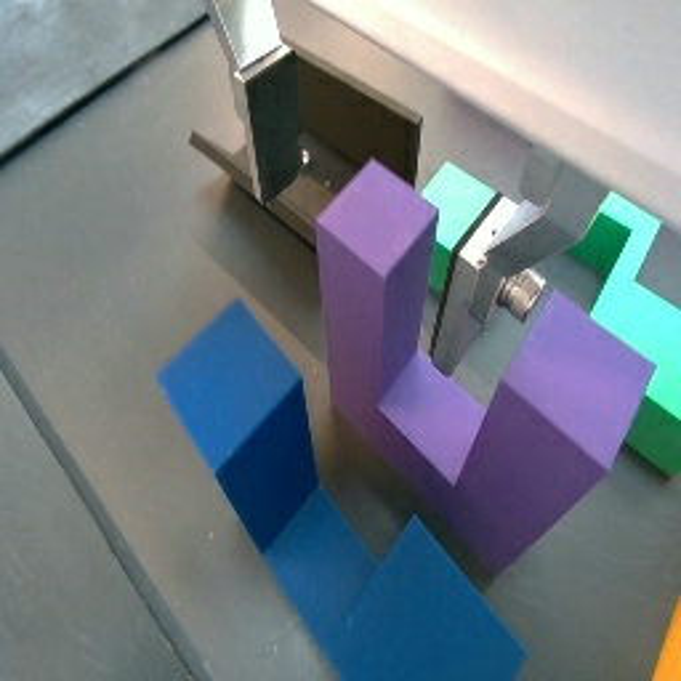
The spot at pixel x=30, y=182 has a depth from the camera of 31.5 centimeters.
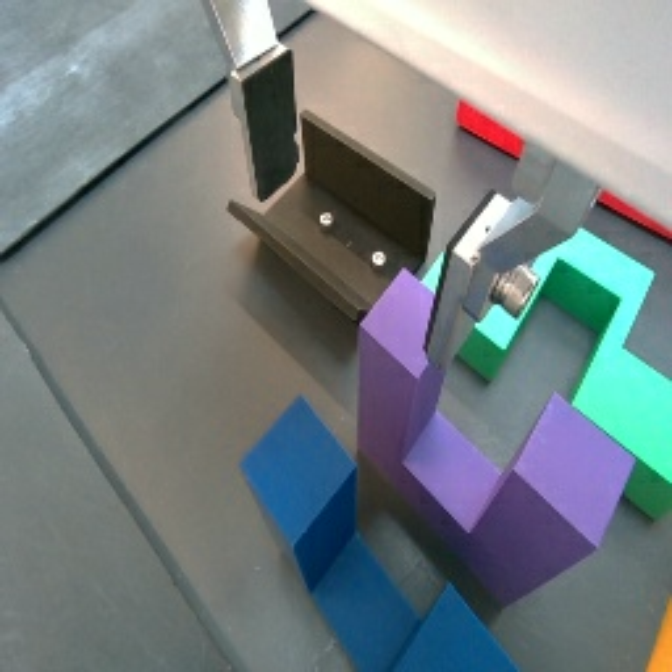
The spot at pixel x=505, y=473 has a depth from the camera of 17.0 centimeters.
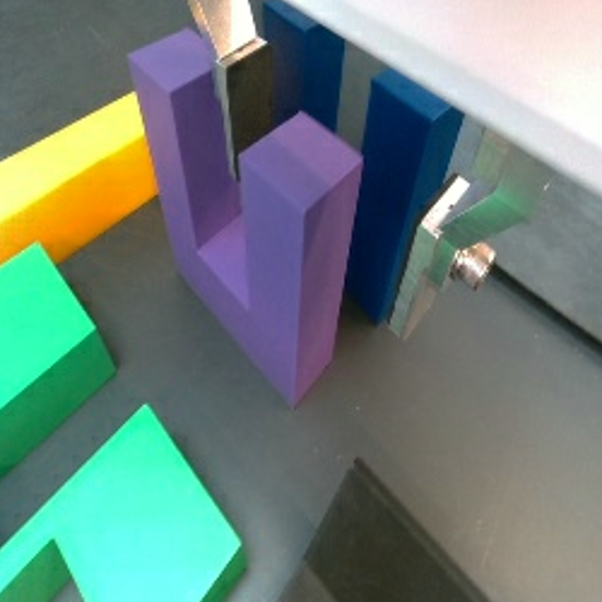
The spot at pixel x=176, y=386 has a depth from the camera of 19.4 centimeters.
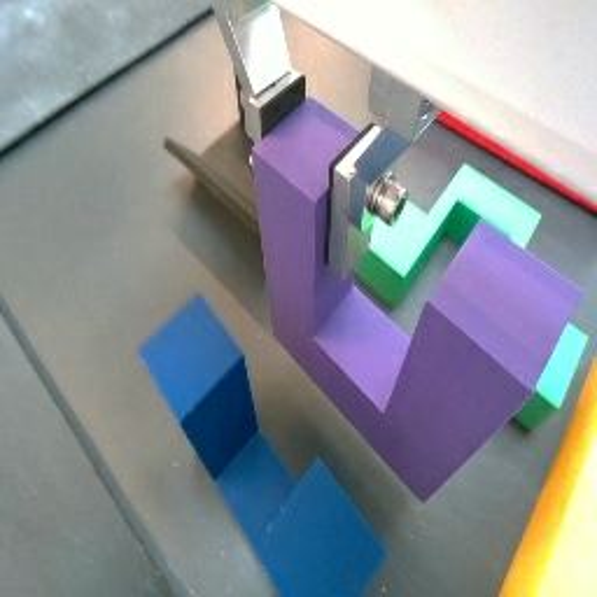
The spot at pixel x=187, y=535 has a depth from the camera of 20.6 centimeters.
